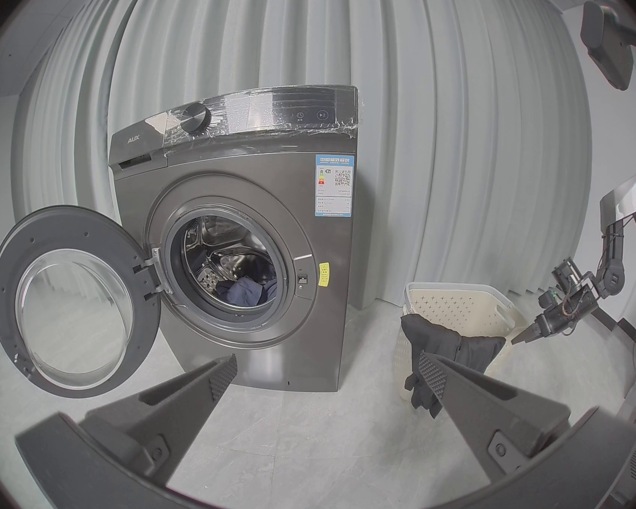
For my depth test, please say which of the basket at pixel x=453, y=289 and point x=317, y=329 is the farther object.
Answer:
the basket at pixel x=453, y=289
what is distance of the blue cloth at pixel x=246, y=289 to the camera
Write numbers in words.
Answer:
sixty-four centimetres
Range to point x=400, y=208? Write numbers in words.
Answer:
eighty-eight centimetres
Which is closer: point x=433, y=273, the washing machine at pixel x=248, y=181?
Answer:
the washing machine at pixel x=248, y=181
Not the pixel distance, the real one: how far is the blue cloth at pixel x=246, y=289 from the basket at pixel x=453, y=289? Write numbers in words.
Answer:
seventy-four centimetres
